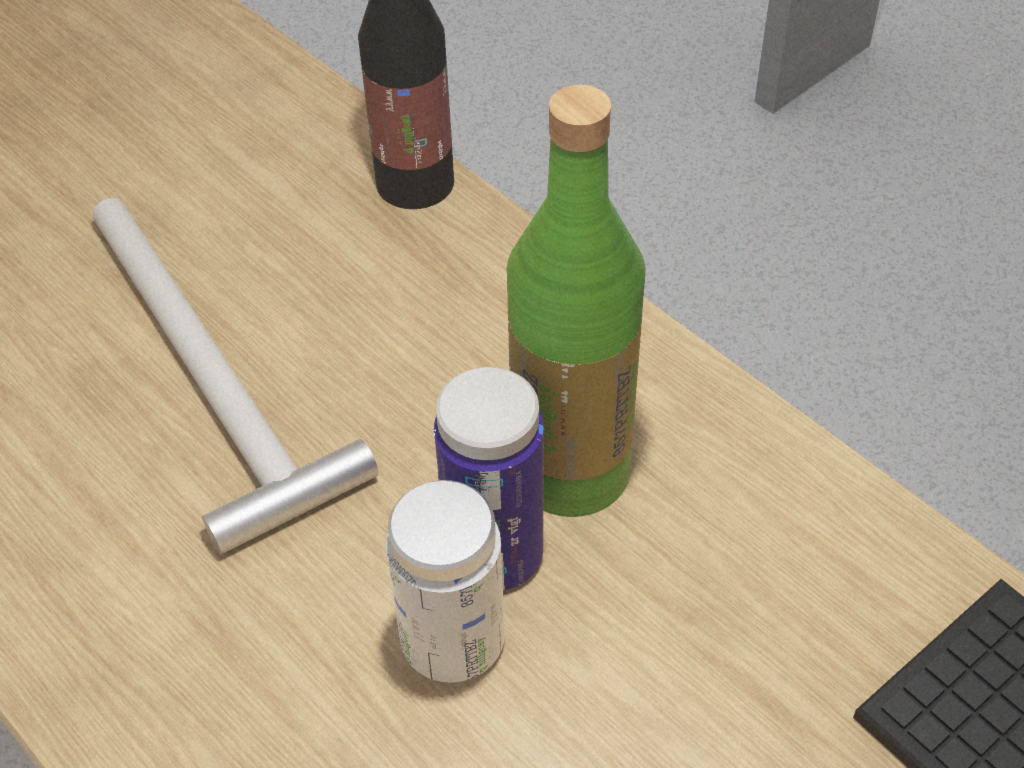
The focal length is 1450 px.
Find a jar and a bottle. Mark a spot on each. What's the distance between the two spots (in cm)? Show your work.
Jar: at (446, 580), depth ≈ 75.4 cm
Bottle: at (579, 313), depth ≈ 76.7 cm
Gap in the image plane ≈ 15.6 cm
Depth gap = 76.7 - 75.4 = 1.3 cm
Total distance = √(gap in the image plane² + depth gap²) = √(15.6² + 1.3²) = 15.7 cm
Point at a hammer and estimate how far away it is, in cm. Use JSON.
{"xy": [231, 403], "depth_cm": 94.3}
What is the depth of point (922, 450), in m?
1.815
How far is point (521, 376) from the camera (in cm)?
82.9
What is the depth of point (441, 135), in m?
1.049
